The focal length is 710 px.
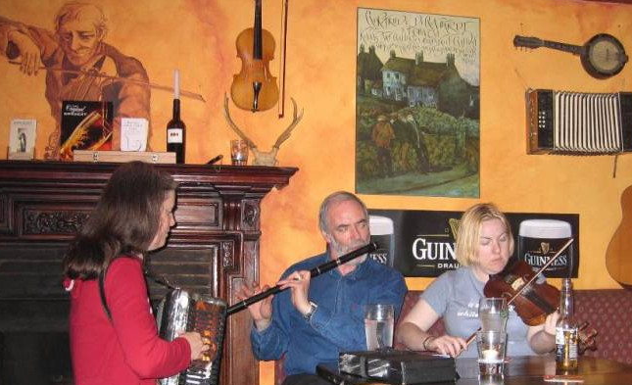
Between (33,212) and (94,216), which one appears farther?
(33,212)

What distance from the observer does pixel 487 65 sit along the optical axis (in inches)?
176

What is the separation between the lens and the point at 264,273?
4218 mm

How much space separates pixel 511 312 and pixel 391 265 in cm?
130

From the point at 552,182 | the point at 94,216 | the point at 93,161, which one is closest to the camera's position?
the point at 94,216

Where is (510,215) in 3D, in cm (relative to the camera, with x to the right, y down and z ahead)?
(122, 14, 444)

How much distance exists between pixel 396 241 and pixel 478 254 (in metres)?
1.14

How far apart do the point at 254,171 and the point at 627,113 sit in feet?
8.04

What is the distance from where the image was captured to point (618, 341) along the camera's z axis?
13.2 feet

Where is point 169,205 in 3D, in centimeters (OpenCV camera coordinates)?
(-53, 5, 257)

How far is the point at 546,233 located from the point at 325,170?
1.46 metres

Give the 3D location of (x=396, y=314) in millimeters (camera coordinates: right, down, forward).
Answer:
(396, 604, 3494)

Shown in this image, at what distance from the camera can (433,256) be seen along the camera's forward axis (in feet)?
14.2

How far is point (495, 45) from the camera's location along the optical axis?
4493 mm

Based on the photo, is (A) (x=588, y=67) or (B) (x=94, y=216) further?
(A) (x=588, y=67)

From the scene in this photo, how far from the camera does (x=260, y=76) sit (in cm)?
408

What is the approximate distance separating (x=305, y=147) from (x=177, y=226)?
2.92ft

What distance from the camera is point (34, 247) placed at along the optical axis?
154 inches

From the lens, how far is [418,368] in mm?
2163

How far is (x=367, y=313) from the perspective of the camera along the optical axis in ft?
8.67

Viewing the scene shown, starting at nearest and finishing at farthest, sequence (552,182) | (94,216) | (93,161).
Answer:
(94,216) → (93,161) → (552,182)

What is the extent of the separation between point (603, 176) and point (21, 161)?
11.5ft

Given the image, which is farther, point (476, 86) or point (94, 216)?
point (476, 86)
